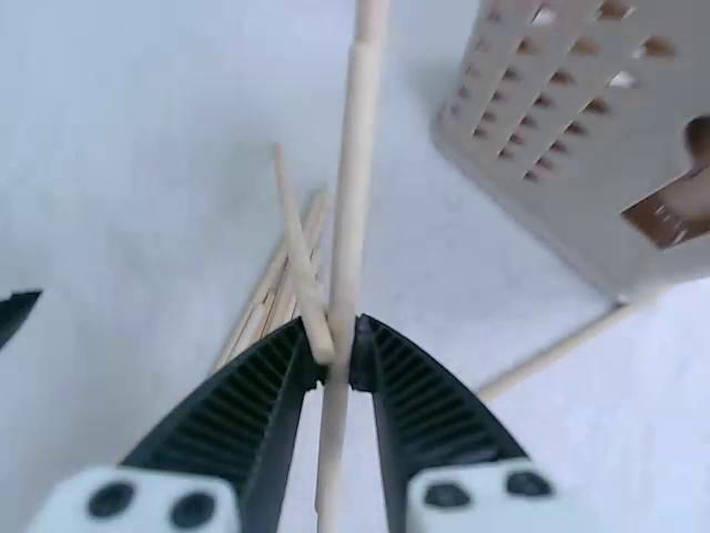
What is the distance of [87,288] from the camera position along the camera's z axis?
10.06 inches

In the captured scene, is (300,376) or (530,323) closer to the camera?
(300,376)

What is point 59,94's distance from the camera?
27.2cm

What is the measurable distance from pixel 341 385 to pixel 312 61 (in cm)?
20.4

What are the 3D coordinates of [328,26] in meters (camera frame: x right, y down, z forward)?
(-0.020, -0.134, 0.279)

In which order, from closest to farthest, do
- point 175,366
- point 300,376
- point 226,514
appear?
point 226,514 < point 300,376 < point 175,366

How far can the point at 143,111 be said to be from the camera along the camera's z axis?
0.271 m

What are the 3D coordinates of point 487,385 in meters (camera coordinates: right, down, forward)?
(0.061, 0.059, 0.250)

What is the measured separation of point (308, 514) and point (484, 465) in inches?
7.22

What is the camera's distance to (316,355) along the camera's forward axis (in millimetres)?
125

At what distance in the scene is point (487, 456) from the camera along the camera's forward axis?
0.085 metres

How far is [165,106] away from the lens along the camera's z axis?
0.892ft

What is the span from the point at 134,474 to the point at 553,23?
0.512 ft

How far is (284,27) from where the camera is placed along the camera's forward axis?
0.915 feet

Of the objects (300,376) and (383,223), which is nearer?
(300,376)

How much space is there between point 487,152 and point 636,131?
0.085 metres

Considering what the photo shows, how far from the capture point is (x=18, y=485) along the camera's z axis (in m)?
0.237
